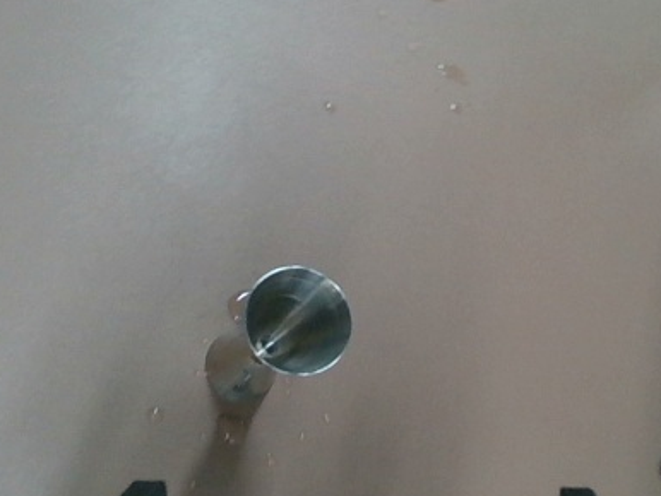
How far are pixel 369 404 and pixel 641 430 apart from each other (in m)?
0.22

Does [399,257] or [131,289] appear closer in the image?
[131,289]

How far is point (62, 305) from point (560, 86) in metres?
0.43

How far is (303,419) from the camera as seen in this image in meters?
0.39

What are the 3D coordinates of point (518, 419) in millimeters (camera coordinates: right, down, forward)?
(129, 118, 441)

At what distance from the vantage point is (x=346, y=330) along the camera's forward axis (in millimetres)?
295

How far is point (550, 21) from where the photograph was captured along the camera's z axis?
0.58m

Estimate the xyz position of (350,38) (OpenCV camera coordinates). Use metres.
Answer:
(0.015, -0.155, 0.496)

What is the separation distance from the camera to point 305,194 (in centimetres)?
44.2

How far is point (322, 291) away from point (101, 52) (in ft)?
0.76

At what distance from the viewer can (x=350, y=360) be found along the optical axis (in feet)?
1.36

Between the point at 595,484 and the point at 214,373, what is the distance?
0.28 meters

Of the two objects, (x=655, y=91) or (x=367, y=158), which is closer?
(x=367, y=158)

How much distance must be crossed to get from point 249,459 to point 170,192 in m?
0.16

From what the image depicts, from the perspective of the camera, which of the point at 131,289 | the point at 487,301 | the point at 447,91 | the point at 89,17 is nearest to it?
the point at 131,289

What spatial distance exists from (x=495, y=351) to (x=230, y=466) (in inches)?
7.66

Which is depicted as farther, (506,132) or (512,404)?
(506,132)

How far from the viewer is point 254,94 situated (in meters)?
0.45

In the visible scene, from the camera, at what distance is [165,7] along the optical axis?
1.482ft

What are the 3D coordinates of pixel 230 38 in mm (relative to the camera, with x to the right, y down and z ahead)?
(-66, -141, 461)

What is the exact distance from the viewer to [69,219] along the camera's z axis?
38.6cm

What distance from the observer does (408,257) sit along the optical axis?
0.45m

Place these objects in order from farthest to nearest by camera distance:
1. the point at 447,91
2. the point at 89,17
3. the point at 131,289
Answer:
the point at 447,91
the point at 89,17
the point at 131,289
